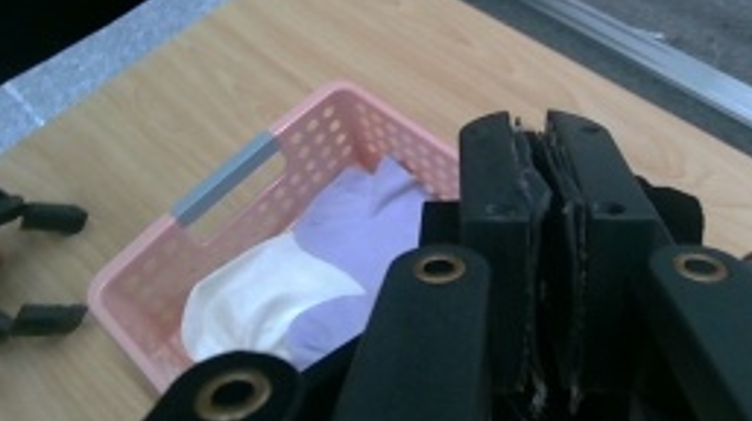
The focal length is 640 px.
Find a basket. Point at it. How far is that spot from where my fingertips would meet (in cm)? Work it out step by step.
Where the fingertips would meet: pixel (523, 165), depth ≈ 11.2 cm
Basket: pixel (343, 130), depth ≈ 47.6 cm
Forward = object depth - fingertip depth = 47.6 - 11.2 = 36.4 cm
Right of the fingertips ≈ -10.5 cm
Down from the fingertips ≈ -0.5 cm
Straight-line distance = √(forward² + right² + down²) = √(36.4² + (-10.5)² + (-0.5)²) = 37.9 cm
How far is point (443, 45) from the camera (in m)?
0.58
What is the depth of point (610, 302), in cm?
7.9
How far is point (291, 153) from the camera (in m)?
0.44
